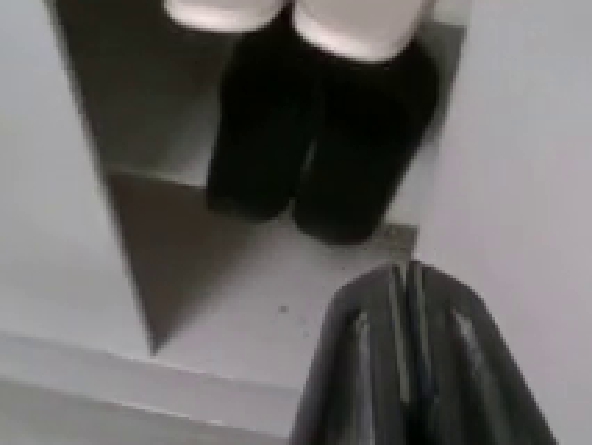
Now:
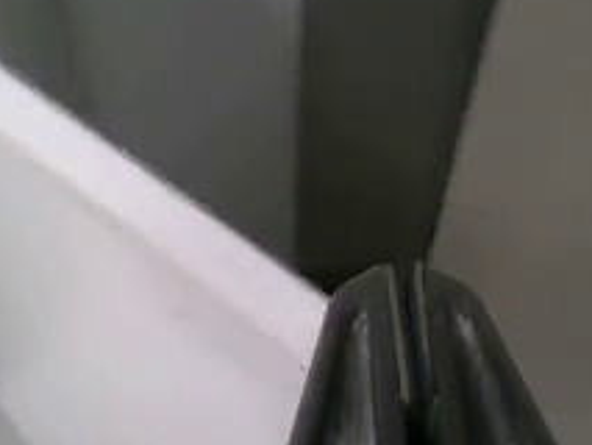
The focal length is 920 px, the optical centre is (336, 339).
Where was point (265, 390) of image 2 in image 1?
out of view
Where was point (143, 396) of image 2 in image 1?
out of view
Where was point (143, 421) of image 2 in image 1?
out of view
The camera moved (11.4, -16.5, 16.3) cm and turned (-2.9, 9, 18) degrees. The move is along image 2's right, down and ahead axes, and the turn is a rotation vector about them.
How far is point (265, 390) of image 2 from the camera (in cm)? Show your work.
Same point in image 1: out of view, so can't triangulate
Depth by eye ≈ 17.9 cm
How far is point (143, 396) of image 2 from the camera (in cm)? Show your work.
Same point in image 1: out of view, so can't triangulate
Depth by eye ≈ 25.7 cm
